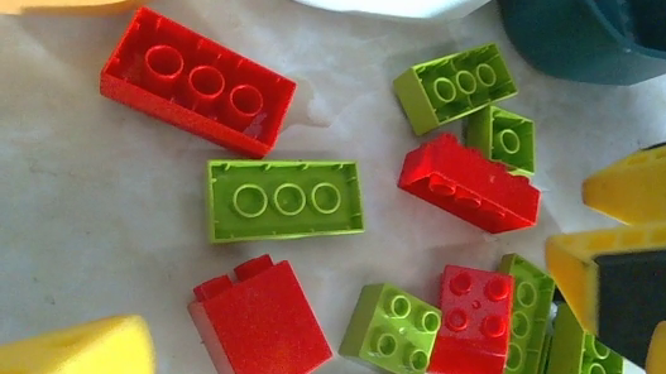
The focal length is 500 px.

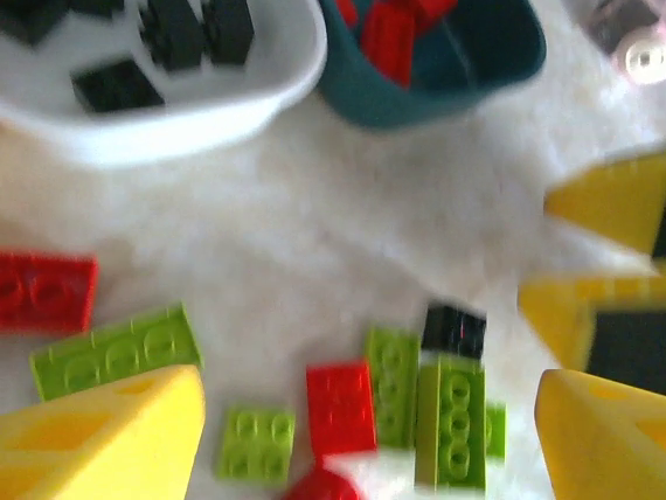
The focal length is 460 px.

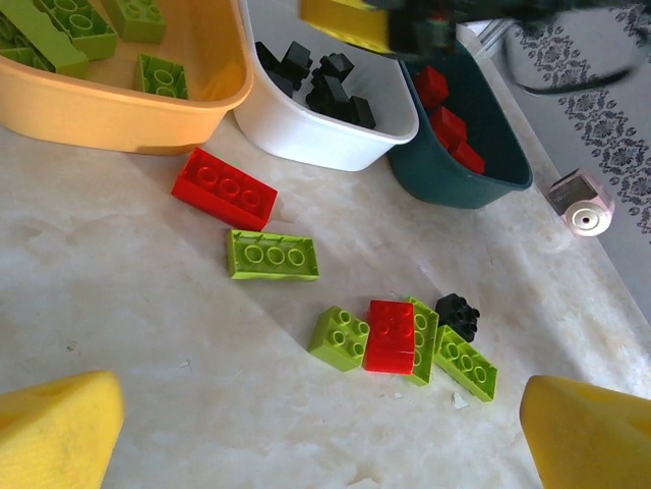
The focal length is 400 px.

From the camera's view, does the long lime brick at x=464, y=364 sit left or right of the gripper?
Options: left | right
right
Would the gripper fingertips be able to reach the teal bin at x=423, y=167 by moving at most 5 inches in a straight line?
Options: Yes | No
No
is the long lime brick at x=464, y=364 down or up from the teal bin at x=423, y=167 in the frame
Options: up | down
down
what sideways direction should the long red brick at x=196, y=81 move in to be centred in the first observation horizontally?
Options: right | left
right
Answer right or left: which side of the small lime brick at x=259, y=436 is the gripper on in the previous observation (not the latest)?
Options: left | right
right
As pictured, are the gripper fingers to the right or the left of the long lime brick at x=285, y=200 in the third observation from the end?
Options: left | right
right
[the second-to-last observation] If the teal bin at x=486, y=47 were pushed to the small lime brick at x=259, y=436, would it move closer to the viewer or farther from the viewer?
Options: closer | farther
closer
